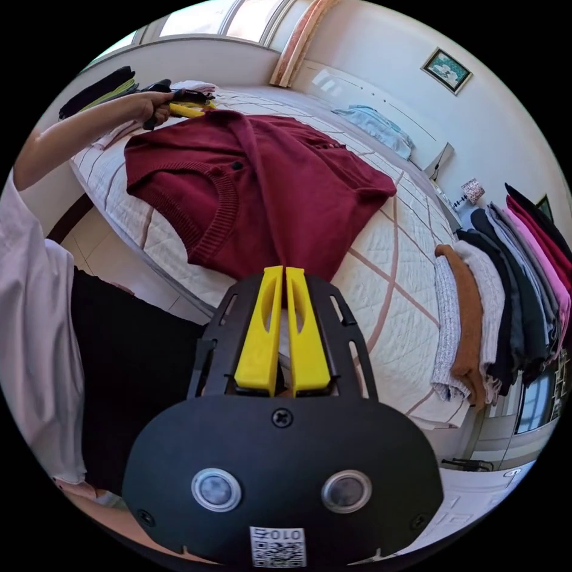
Question: Who's farther from the camera here, the point at x=220, y=216 or the point at x=254, y=381?
[A] the point at x=220, y=216 [B] the point at x=254, y=381
Answer: [A] the point at x=220, y=216

Question: Who's farther from the camera here, the point at x=402, y=183 or the point at x=218, y=159?
[A] the point at x=218, y=159 [B] the point at x=402, y=183
Answer: [B] the point at x=402, y=183

Question: Who's farther from the camera here, the point at x=149, y=295 or the point at x=230, y=195?
[A] the point at x=149, y=295 [B] the point at x=230, y=195
Answer: [A] the point at x=149, y=295

